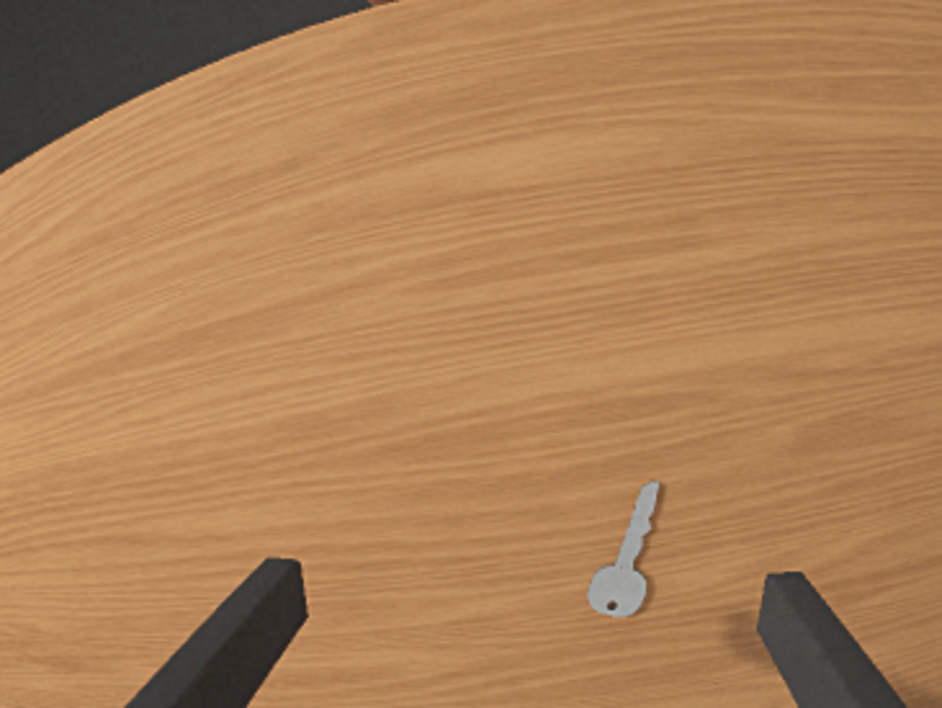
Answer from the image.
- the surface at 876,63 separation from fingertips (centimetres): 20.6
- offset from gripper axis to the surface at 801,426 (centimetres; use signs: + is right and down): 8.9, -1.3
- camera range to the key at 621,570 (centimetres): 21.5
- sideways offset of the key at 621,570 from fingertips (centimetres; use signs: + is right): 2.8
